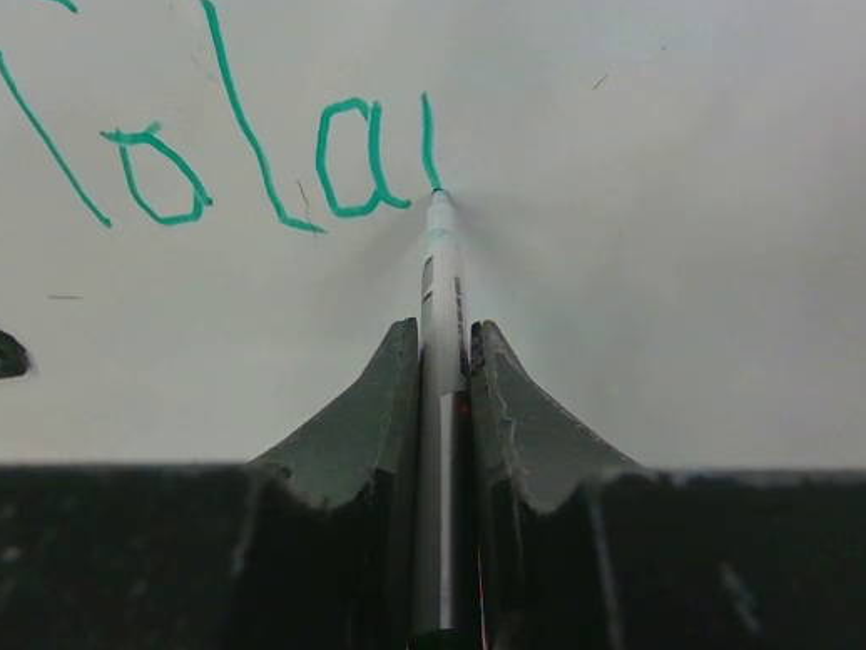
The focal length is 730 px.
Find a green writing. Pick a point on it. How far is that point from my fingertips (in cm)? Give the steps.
Where the fingertips would meet: pixel (446, 334), depth ≈ 15.0 cm
Green writing: pixel (146, 137), depth ≈ 19.5 cm
Forward = object depth - fingertip depth = 19.5 - 15.0 = 4.5 cm
Right of the fingertips ≈ -8.2 cm
Down from the fingertips ≈ -4.8 cm
Total distance = √(forward² + right² + down²) = √(4.5² + (-8.2)² + (-4.8)²) = 10.5 cm
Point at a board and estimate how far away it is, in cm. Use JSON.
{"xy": [136, 71], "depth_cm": 18.4}
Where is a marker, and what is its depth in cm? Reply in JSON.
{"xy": [445, 533], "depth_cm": 9.2}
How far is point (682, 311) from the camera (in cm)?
22.2
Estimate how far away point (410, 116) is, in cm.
18.6
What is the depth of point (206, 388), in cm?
25.7
